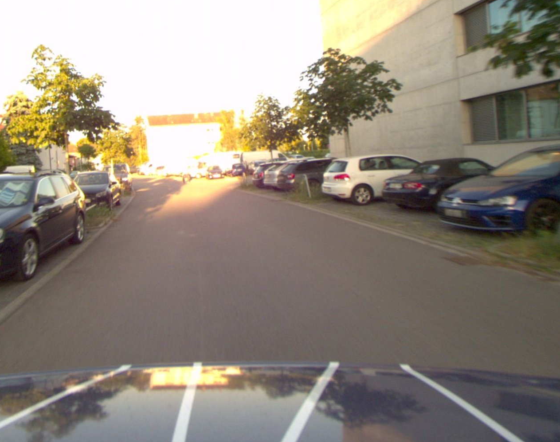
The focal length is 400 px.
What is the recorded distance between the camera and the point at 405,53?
20.2 metres

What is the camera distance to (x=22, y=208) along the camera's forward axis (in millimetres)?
6280

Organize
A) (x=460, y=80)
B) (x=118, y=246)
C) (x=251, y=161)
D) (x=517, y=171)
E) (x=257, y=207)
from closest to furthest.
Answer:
(x=118, y=246), (x=517, y=171), (x=257, y=207), (x=460, y=80), (x=251, y=161)

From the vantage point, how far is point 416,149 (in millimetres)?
20503

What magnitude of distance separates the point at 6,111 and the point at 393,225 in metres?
40.7

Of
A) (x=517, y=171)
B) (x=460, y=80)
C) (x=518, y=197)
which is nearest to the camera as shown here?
(x=518, y=197)

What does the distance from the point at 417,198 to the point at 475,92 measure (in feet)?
29.5

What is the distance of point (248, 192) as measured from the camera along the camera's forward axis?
2178 cm

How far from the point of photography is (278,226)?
10256mm

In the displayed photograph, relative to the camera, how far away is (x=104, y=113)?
9.85 meters

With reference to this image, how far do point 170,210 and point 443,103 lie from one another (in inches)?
489

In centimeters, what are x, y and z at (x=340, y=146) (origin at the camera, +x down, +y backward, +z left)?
(-497, -2769, -371)

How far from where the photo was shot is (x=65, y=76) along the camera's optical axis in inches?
388

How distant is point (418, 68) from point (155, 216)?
14.2m

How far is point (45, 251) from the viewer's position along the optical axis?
5.59 m

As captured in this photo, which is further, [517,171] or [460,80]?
[460,80]

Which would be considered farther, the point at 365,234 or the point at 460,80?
the point at 460,80

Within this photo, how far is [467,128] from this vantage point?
1761cm

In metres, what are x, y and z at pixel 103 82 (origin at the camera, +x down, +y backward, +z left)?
(-3.83, -10.19, 4.95)

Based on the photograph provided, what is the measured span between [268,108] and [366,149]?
617cm

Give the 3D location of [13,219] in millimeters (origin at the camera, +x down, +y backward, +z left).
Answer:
(25, -4971, 3654)

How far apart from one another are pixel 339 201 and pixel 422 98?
964cm
